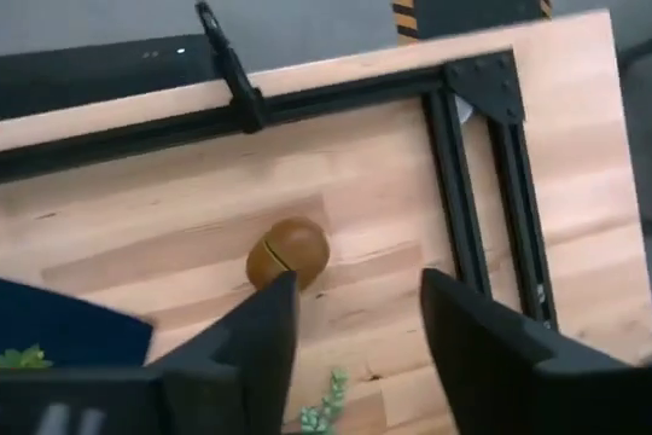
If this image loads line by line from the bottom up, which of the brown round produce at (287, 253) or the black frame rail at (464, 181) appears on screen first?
the brown round produce
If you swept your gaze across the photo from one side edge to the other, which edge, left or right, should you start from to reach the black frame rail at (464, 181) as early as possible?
right
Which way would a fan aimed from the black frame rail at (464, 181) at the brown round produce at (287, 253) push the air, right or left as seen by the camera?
left
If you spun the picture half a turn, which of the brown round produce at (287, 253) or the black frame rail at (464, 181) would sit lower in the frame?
the black frame rail
